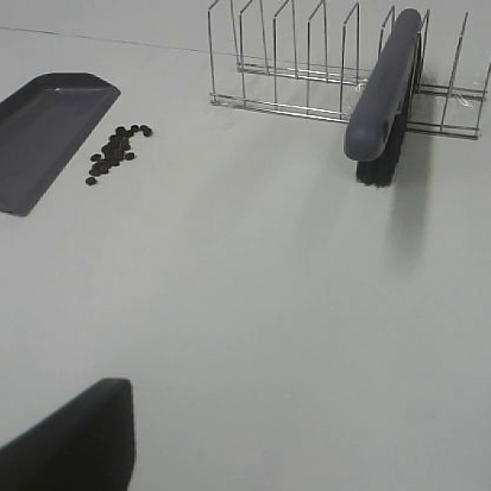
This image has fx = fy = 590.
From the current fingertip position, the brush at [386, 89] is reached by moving 5.6 cm to the right, 3.5 cm up and 36.0 cm forward.
